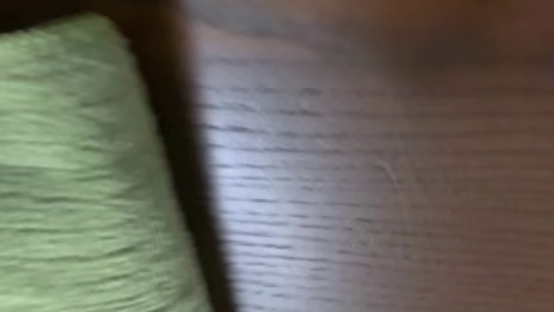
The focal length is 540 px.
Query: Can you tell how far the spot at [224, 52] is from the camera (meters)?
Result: About 0.132 m.
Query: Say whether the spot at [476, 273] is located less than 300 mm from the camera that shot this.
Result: Yes.
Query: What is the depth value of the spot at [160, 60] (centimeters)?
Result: About 13.6 cm.
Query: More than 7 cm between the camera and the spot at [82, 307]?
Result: Yes.
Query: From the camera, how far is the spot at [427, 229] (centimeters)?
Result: About 14.6 cm.
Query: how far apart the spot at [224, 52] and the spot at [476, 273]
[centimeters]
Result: About 9.1 cm.
